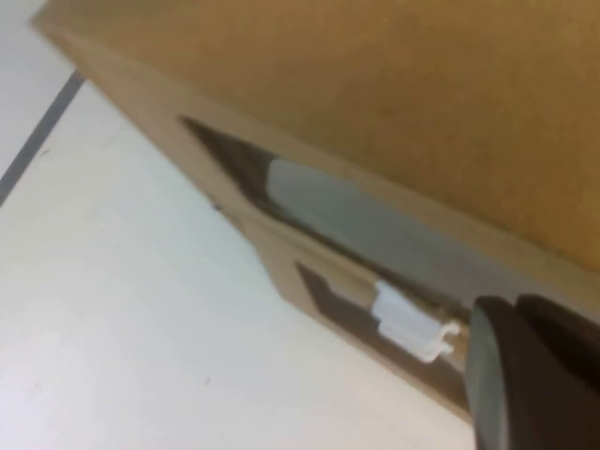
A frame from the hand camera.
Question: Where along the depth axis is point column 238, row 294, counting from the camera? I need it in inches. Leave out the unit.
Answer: 19.3

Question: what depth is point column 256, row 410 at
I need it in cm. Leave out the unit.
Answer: 43.5

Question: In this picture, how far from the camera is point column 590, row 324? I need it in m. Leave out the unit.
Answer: 0.099

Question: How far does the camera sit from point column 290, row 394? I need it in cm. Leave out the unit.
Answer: 43.1

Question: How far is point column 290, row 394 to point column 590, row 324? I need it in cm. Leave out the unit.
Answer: 35.3

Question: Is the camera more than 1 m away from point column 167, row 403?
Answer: no

